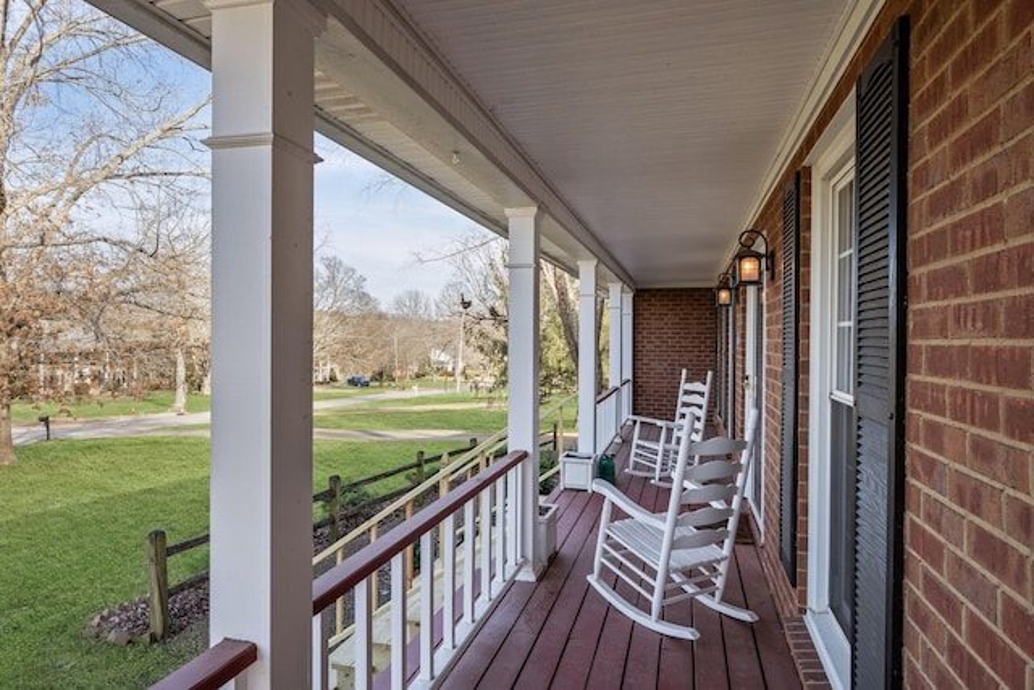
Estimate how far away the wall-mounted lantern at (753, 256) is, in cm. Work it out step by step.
Edges: (753, 228), (753, 285)
True span: about 38.7 cm
Span in the image = 285 - 228 = 57 px
Focal length: about 610 px
Depth = focal length * true span / span in the image = 610 * 38.7 / 57 = 414.2 cm
